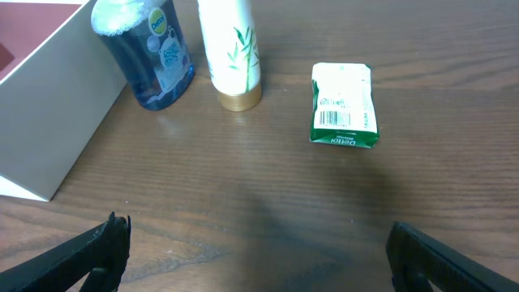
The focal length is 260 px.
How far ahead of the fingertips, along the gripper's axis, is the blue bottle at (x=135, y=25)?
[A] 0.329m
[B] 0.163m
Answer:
B
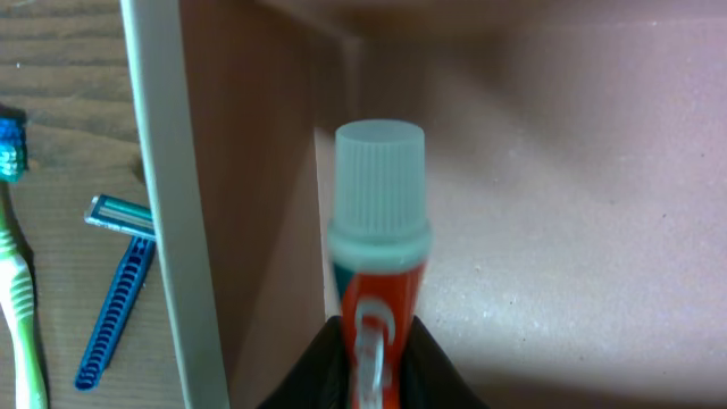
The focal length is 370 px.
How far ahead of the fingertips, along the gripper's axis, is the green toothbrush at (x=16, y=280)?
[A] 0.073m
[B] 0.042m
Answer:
A
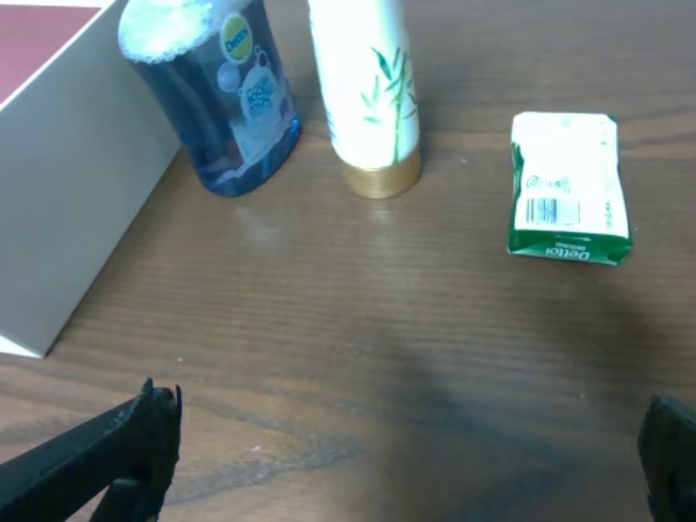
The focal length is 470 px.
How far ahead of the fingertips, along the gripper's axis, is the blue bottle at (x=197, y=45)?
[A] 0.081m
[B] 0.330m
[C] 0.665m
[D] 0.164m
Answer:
D
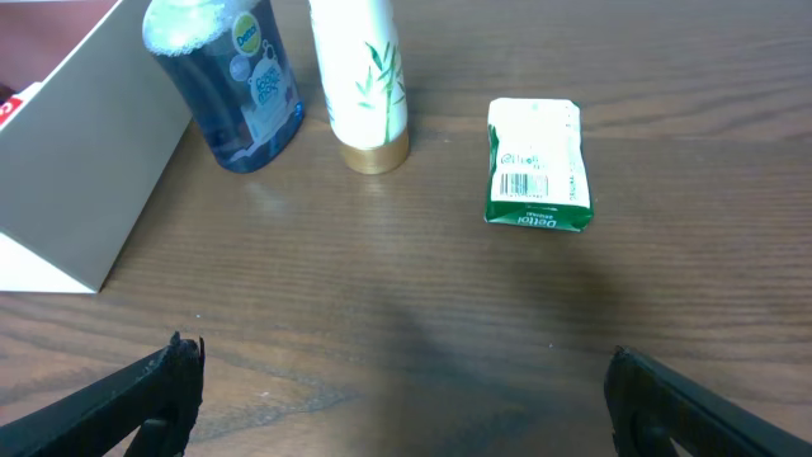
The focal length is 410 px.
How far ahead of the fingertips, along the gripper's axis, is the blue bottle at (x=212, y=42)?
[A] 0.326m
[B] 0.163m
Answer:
B
